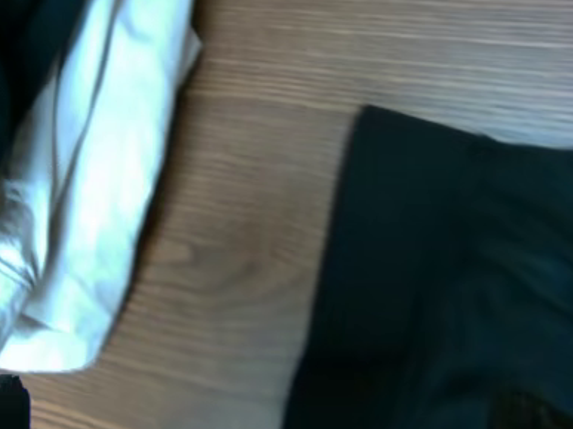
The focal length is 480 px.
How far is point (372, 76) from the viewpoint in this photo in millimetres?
264

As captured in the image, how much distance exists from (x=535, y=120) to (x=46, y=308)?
26.7 centimetres

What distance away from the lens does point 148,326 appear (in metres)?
0.29

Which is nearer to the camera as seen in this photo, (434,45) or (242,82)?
(434,45)

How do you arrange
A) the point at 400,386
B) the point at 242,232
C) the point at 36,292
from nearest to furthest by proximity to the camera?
the point at 36,292, the point at 400,386, the point at 242,232

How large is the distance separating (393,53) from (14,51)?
0.596 ft

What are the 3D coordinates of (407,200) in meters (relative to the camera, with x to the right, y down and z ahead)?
(0.063, -0.007, 0.257)

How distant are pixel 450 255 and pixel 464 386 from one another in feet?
0.22

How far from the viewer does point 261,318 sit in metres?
0.28

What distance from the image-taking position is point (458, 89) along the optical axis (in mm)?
256

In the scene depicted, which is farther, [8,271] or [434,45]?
[434,45]

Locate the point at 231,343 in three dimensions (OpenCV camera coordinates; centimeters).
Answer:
(-3.3, 7.7, 28.0)

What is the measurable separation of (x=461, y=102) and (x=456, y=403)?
0.15 metres

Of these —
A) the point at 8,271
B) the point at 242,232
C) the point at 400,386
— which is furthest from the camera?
the point at 242,232

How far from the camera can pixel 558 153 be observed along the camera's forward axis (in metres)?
0.24

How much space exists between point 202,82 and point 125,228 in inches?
4.04

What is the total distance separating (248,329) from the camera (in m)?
0.28

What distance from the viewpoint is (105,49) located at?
0.22 meters

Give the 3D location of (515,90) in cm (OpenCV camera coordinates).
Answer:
(11.5, -6.2, 25.0)

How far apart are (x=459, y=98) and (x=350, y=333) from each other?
137 mm

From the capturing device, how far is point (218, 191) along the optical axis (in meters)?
0.28

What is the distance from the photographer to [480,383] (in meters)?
0.25

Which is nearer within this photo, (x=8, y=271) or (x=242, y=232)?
(x=8, y=271)
